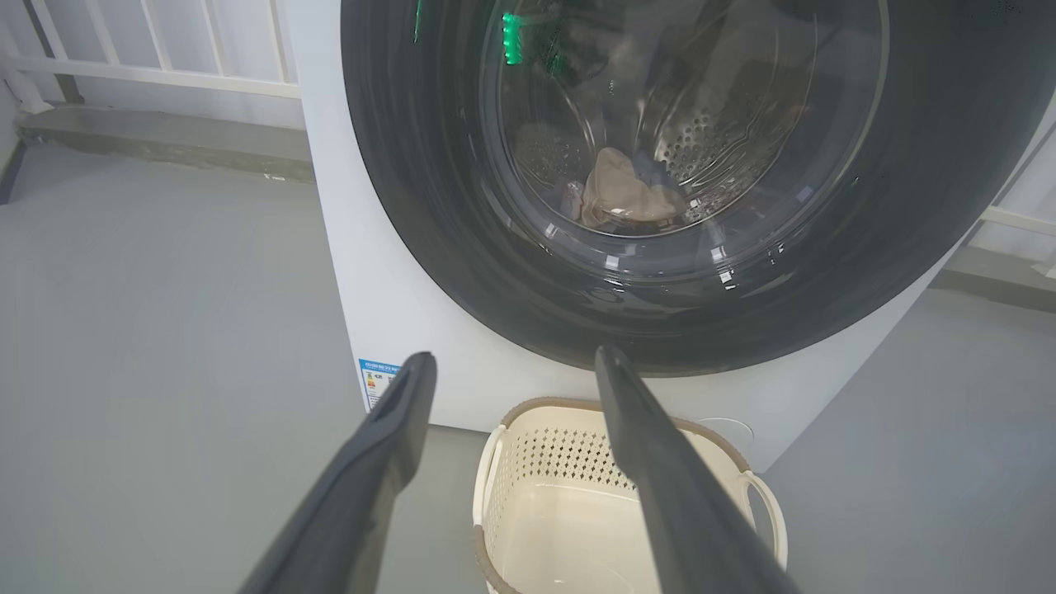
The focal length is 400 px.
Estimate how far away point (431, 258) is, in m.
0.354
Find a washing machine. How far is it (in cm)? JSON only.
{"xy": [530, 232], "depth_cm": 36.9}
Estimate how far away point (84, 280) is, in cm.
73.2
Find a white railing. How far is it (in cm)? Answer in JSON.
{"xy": [89, 67], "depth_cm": 104.8}
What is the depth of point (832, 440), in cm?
62.4
